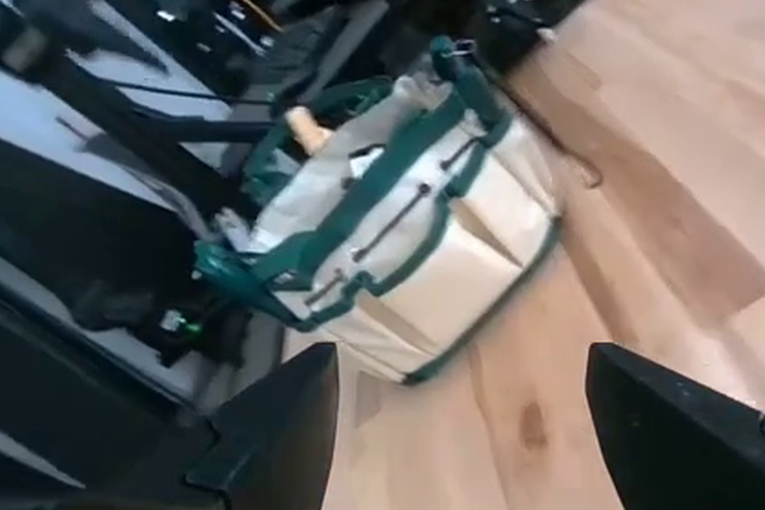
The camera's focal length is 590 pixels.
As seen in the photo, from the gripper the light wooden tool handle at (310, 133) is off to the left.
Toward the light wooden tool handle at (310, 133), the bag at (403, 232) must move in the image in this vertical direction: up.
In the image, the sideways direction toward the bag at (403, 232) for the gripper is left.
